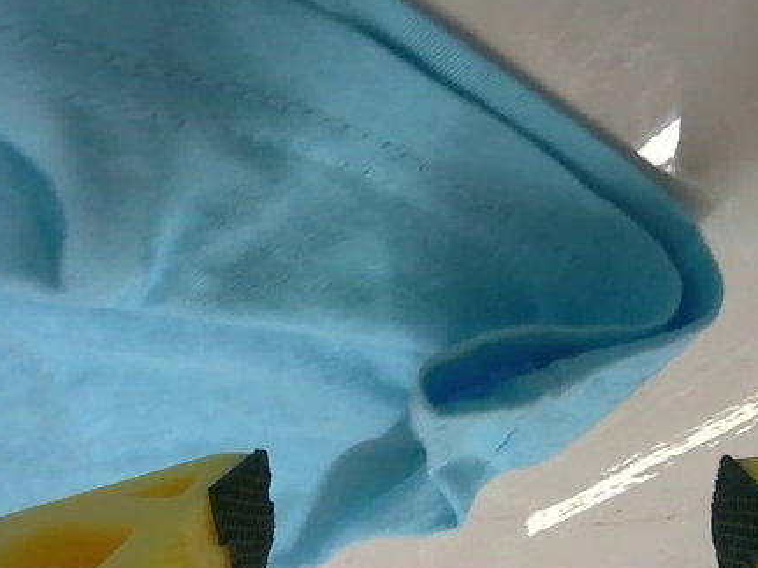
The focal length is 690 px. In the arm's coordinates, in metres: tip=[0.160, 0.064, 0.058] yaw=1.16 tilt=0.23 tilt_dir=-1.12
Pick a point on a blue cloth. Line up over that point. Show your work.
Blue cloth: at (593, 294)
Where the gripper would land: (523, 320)
Gap right in the picture ≈ 0.011 m
Gap up in the picture ≈ 0.002 m
Picture right, in the arm's axes = (cos(yaw), sin(yaw)) = (cos(1.16), sin(1.16)) = (0.399, 0.917)
Picture up, in the arm's axes = (-sin(yaw), cos(yaw)) = (-0.917, 0.399)
Move = gap right × picture right + gap up × picture up = 0.011 × (0.399, 0.917) + 0.002 × (-0.917, 0.399) = (0.003, 0.011) m
New position = tip + move = (0.160, 0.064) + (0.003, 0.011) = (0.163, 0.075) m
Length of the move = √(0.003² + 0.011²) = 0.011 m
Lined up to begin with (within 0.02 m)? 0.011 < 0.02, so yes
